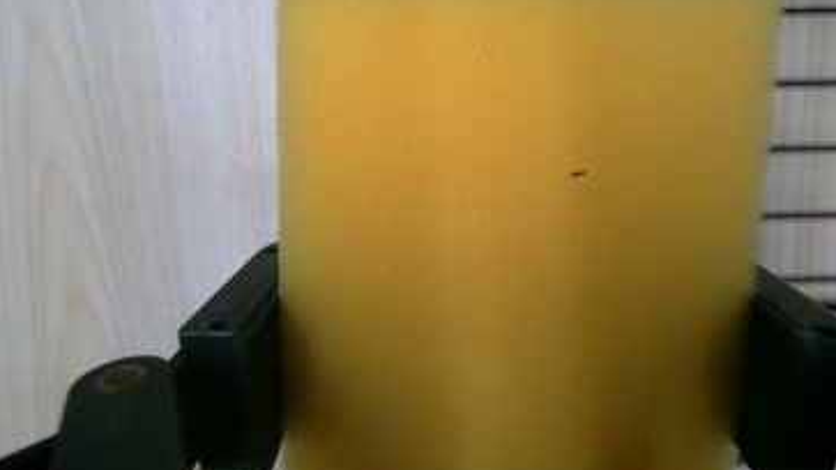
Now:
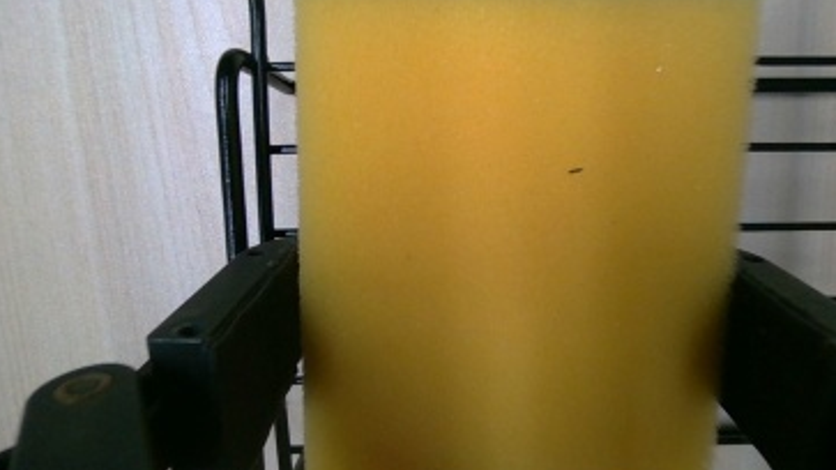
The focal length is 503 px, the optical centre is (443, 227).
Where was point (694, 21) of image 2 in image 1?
moved
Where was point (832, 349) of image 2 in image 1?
on the gripper
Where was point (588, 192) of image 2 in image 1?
moved
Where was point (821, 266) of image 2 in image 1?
out of view
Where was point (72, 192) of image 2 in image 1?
hidden
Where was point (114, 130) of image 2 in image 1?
hidden
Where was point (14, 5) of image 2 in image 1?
out of view
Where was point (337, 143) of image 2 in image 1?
moved
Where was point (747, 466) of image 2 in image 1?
out of view
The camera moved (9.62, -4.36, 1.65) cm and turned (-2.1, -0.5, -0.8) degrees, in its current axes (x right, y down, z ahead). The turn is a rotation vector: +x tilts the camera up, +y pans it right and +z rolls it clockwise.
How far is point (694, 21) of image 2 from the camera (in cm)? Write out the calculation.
Same point in image 1: it moved, so can't triangulate
Depth by eye ≈ 6.5 cm
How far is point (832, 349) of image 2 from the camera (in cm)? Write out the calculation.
Same point in image 1: it moves with the camera, so can't triangulate
Depth by eye ≈ 6.1 cm
